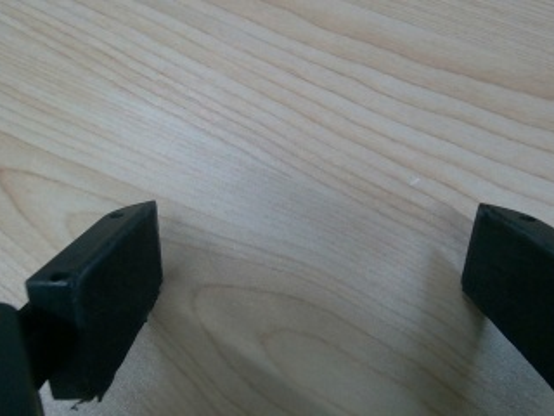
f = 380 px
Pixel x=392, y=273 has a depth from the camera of 10.2cm.
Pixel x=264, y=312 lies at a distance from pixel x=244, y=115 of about 6.6cm.
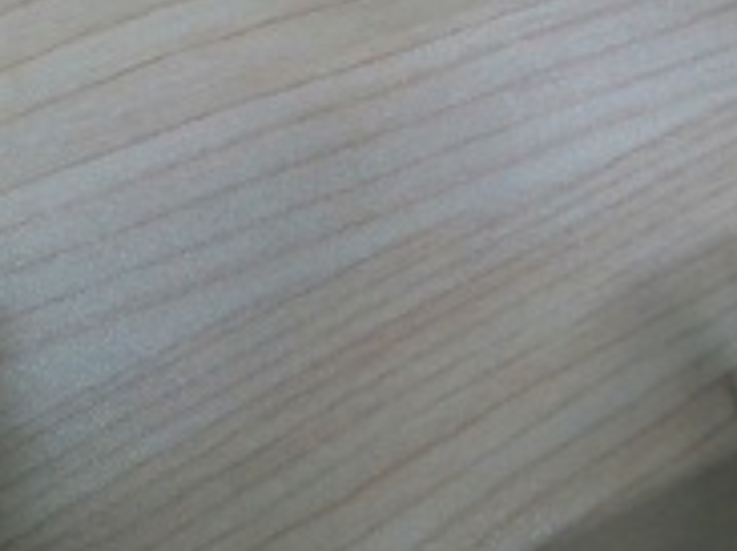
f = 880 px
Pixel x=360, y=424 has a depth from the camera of 10.0cm.
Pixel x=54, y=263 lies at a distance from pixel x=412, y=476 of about 4.9cm.
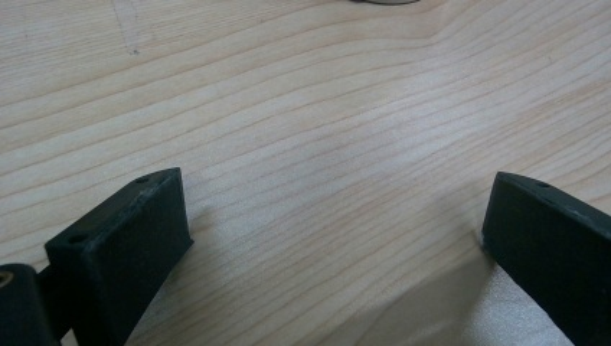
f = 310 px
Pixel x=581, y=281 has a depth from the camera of 6.2cm.
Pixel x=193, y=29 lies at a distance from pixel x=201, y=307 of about 11.3cm.
